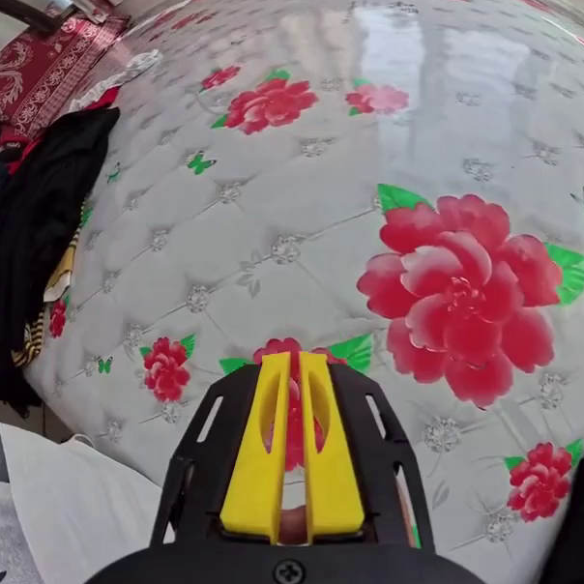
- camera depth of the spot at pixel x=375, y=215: 36.9 cm
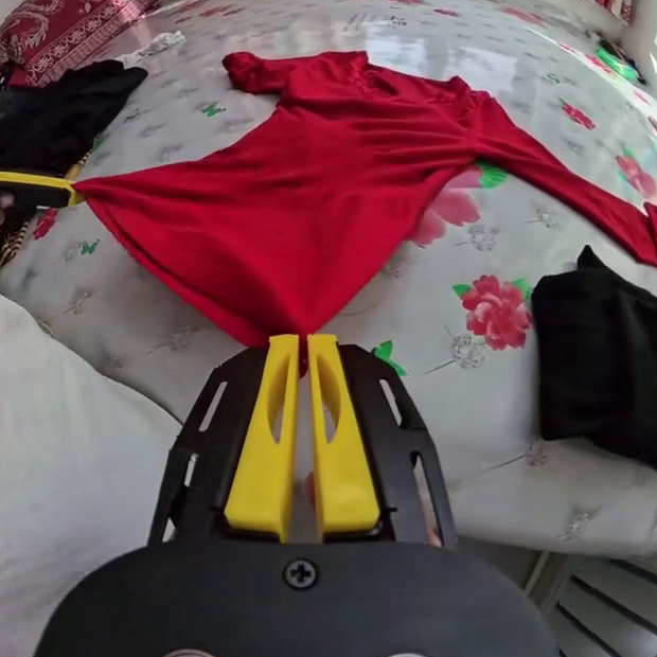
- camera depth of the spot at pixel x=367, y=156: 45.4 cm
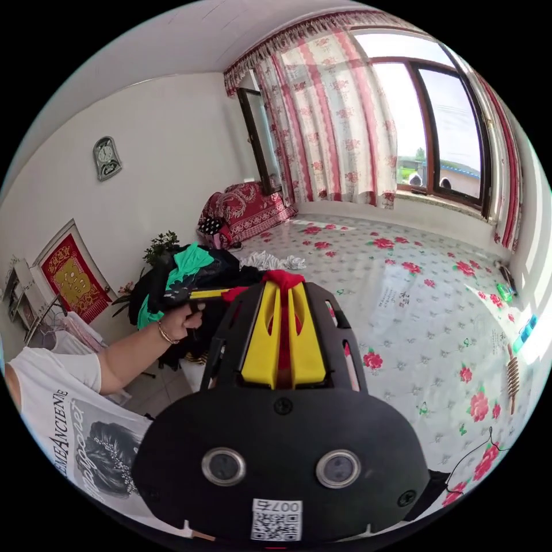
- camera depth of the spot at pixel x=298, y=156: 206.5 cm
